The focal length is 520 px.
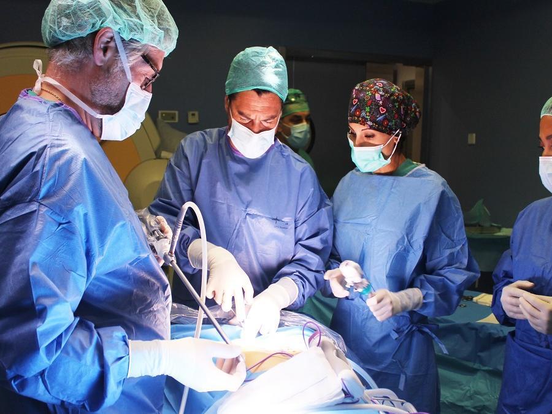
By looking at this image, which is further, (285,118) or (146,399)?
(285,118)

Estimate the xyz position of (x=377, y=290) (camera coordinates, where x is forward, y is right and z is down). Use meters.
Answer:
(1.75, 0.34, 0.28)

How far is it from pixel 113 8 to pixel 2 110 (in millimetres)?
2805

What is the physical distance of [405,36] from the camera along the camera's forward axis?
543 cm

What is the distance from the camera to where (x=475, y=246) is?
3.84 metres

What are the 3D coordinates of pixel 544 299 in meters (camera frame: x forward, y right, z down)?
(1.46, 0.75, 0.26)

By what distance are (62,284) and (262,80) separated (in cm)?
110

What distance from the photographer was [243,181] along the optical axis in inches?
70.6

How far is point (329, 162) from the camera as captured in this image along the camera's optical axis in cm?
530

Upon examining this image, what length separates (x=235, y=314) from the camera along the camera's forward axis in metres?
1.59

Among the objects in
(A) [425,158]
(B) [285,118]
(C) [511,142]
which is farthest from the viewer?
(A) [425,158]

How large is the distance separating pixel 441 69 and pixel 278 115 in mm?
4241

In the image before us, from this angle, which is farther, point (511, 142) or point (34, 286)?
point (511, 142)

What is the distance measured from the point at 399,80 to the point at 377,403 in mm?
5017

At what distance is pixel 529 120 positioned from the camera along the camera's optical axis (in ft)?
14.9

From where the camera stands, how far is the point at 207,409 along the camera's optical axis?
1.17 meters

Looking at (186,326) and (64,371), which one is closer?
(64,371)

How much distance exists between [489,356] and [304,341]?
5.36 feet

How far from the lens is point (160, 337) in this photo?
3.59ft

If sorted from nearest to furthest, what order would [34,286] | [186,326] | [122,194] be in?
[34,286] < [122,194] < [186,326]

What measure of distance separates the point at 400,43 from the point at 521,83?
1339 mm

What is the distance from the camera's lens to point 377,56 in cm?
528

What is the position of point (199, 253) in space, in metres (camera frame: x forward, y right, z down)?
(1.62, -0.24, 0.14)
